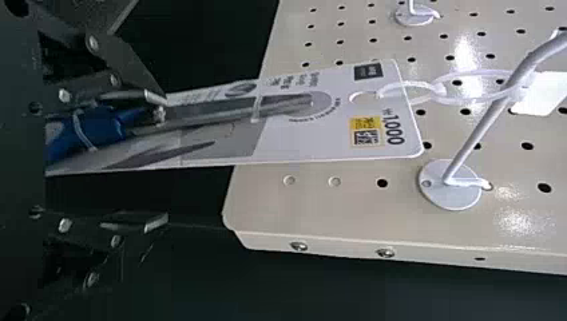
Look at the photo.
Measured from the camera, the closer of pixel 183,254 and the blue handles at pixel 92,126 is the blue handles at pixel 92,126.
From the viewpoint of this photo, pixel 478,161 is 176mm away.
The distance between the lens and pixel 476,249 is 151mm.
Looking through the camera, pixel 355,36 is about 264mm away.
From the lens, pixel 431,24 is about 256mm away.
